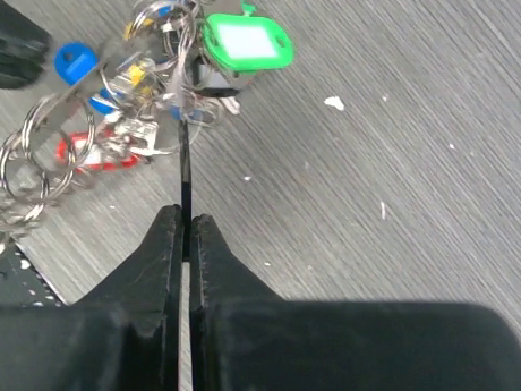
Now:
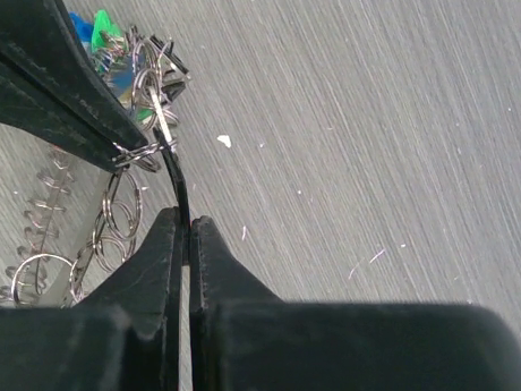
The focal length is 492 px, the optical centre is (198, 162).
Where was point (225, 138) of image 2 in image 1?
[336, 101]
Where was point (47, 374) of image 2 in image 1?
on the gripper
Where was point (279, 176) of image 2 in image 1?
[418, 131]
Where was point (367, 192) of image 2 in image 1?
out of view
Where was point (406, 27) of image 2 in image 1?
out of view
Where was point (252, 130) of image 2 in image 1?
[368, 83]
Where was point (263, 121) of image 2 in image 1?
[381, 68]
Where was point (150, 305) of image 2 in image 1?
on the gripper
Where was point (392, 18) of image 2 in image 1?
out of view
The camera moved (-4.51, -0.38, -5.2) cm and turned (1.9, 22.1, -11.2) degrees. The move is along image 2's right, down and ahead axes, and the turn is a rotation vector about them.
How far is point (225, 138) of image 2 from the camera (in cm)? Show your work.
In image 1: (336, 101)
Lens distortion: small
Without the rotation = (336, 101) rotated by (-1.9, -22.1, 11.2) degrees = (151, 128)
Parallax in x = 151 − 225 = -74 px
Pixels from centre = 151 − 198 = -47 px
Depth = (focal length × move right − pixels from centre × move ahead) / parallax = (492 × (-4.51) − (-47) × (-5.2)) / (-74) = (-2218.92 − 244.4) / (-74) = -2463.32 / (-74) = 33.3 cm
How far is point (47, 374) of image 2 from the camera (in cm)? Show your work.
In image 1: it moves with the camera, so can't triangulate
Estimated depth ≈ 3.2 cm
